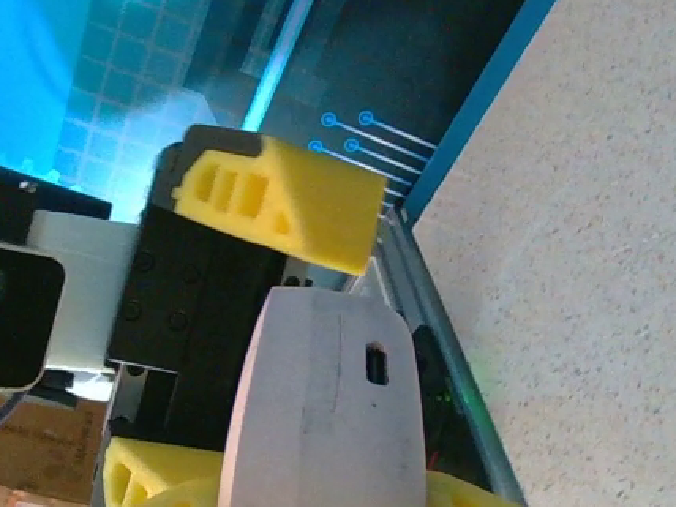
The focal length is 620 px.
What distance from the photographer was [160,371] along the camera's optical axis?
0.198 meters

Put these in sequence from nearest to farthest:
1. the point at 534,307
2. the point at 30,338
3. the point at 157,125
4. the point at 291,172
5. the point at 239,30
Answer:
the point at 291,172 → the point at 30,338 → the point at 534,307 → the point at 239,30 → the point at 157,125

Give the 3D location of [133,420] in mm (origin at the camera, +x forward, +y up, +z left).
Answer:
(195, -54, 66)

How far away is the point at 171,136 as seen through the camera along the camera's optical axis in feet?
2.330

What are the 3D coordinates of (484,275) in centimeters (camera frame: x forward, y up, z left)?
(56.7, -2.0, -13.2)

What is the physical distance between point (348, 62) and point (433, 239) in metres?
0.216

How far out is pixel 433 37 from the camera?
0.687 metres

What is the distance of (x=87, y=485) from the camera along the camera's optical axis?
72.28 inches

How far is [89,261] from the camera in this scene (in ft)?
0.660

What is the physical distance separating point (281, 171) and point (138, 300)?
0.081 m

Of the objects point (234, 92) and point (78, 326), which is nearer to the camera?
point (78, 326)

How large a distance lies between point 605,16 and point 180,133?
44.5cm

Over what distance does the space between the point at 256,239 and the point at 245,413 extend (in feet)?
0.226

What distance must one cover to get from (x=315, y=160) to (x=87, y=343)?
111mm

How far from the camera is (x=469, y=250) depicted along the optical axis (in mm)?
600

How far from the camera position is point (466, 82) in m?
0.719

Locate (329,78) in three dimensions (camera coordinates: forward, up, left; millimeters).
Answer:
(698, 195, 10)

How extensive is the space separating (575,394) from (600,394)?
22mm

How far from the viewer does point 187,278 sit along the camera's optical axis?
19.6cm

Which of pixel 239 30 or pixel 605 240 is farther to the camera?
pixel 239 30

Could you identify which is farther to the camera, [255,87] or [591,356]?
[255,87]

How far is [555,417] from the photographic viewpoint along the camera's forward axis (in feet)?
1.419

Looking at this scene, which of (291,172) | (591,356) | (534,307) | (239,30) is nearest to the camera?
(291,172)
